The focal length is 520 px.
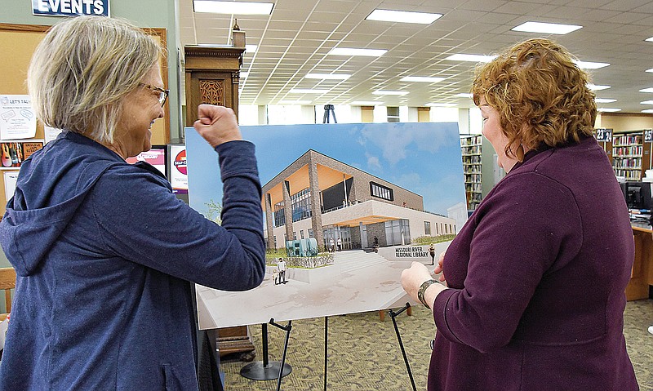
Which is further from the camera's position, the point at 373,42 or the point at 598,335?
the point at 373,42

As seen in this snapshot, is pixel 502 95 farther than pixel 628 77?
No

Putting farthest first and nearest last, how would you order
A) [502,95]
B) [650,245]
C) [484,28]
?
[484,28], [650,245], [502,95]

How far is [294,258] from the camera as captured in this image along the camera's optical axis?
6.71 ft

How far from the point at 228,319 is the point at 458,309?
3.54 ft

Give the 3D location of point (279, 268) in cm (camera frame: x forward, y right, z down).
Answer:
(203, -18, 28)

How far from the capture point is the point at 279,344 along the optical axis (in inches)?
159

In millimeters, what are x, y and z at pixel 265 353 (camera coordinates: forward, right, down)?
(3344, -389, 1014)

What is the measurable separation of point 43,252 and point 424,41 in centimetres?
783

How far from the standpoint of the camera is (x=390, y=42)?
26.6ft

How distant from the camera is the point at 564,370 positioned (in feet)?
3.65

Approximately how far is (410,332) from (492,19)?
15.0 feet

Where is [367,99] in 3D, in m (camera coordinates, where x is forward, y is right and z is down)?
(14.61, 1.15, -2.67)

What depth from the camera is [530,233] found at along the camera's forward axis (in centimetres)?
104

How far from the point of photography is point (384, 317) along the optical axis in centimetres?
471

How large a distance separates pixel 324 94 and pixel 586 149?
12.5 meters

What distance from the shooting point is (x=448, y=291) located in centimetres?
123

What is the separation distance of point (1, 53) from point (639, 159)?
41.4 ft

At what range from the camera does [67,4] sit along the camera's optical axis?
98.0 inches

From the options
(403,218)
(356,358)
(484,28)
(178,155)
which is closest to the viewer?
(403,218)

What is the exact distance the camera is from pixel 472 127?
17359mm

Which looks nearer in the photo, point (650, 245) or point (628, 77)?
point (650, 245)

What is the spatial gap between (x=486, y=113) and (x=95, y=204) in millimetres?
877
